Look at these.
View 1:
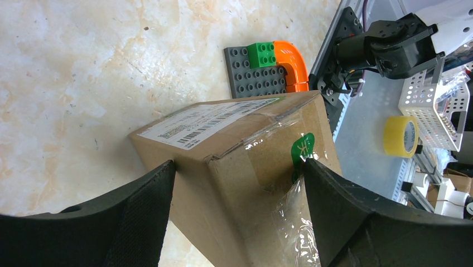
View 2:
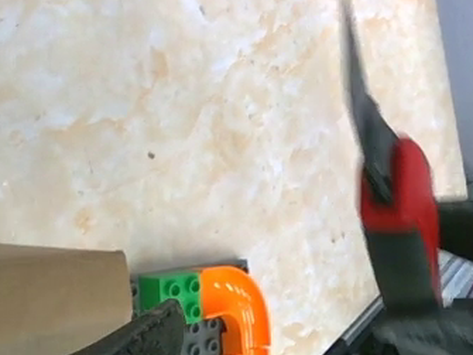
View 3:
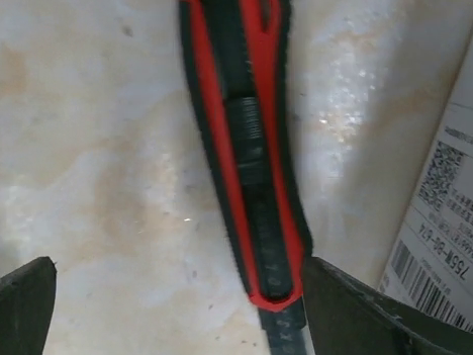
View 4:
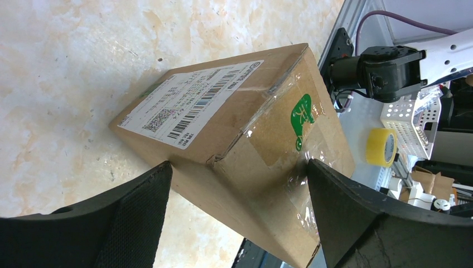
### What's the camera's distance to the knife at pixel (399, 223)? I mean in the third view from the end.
13.9 cm

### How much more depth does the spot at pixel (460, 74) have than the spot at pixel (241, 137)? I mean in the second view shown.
30.3 cm

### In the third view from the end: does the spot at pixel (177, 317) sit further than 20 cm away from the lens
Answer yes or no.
no

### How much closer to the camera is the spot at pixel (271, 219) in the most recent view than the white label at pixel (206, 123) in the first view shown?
4.5 cm

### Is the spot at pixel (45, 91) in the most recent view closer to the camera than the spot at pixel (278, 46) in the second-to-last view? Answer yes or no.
no

